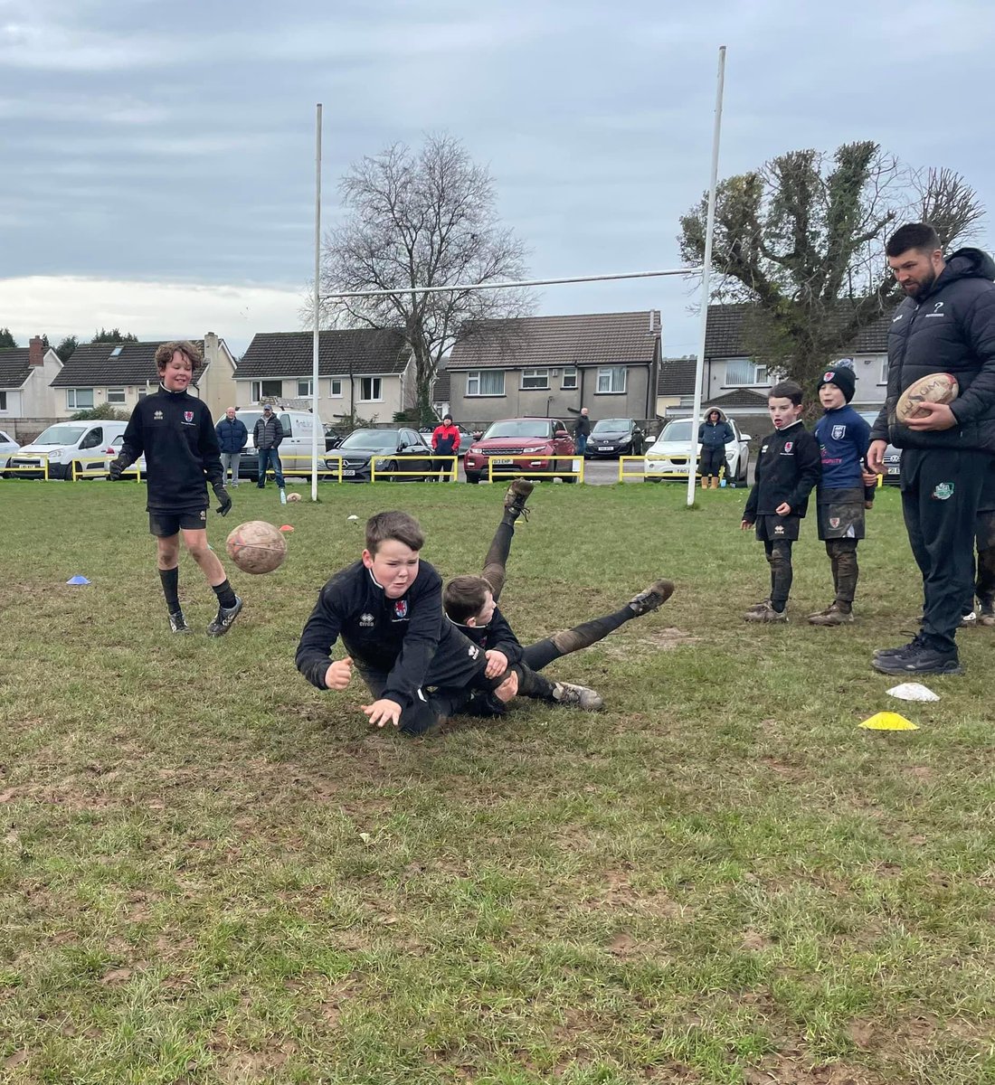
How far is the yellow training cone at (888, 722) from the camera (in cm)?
435.5
